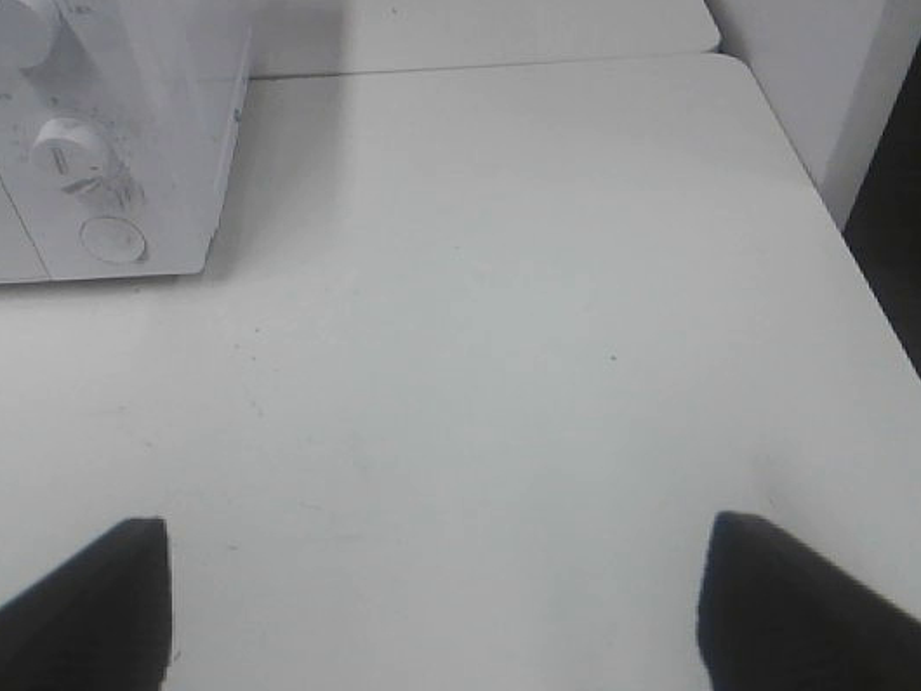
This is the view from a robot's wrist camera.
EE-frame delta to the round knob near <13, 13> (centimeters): 18.0 left, 7.4 up, 31.7 forward
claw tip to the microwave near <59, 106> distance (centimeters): 40.2
